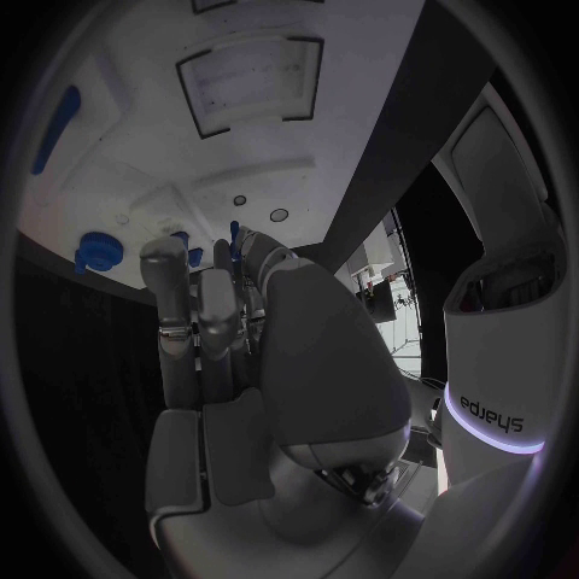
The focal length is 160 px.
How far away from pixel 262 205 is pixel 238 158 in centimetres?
5.6

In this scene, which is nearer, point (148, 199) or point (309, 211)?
point (148, 199)

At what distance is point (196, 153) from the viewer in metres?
0.096

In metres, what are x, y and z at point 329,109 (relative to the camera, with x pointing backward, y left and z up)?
(-0.084, -0.031, 0.099)

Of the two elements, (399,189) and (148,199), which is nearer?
(148,199)

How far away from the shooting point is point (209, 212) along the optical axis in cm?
15.3

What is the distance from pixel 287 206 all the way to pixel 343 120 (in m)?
0.096

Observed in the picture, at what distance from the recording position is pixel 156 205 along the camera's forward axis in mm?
117

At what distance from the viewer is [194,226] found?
165 millimetres

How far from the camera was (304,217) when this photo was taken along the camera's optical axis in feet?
0.672

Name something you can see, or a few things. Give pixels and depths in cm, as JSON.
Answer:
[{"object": "board", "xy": [302, 133], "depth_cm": 10.0}]

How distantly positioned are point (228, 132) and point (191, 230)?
124mm

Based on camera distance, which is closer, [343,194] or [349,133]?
[349,133]

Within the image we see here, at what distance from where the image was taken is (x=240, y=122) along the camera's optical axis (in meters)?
0.072

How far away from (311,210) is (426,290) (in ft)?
3.987

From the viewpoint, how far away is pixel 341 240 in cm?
31.1

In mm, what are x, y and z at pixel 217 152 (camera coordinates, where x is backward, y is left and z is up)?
(-102, 51, 83)

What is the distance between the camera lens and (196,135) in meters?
0.084
